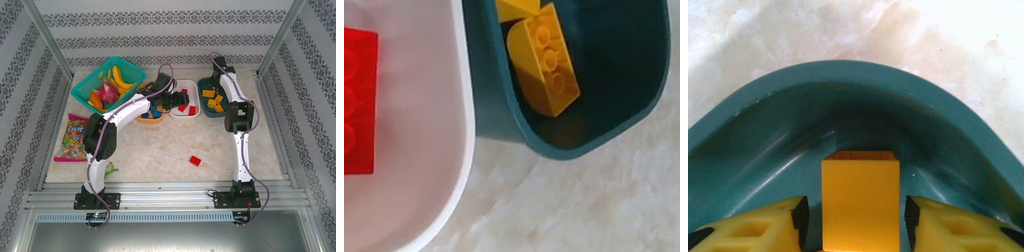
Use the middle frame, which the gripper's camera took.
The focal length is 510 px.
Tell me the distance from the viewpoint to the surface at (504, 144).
13.0 in.
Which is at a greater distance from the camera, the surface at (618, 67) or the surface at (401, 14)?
The surface at (618, 67).
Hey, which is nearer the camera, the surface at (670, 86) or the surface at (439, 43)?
The surface at (439, 43).
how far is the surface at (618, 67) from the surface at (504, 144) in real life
3.8 in.
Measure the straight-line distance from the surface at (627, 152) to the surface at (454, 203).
10.4 in.
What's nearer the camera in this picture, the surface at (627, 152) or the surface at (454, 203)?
The surface at (454, 203).
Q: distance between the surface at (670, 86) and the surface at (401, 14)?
13.4 in.
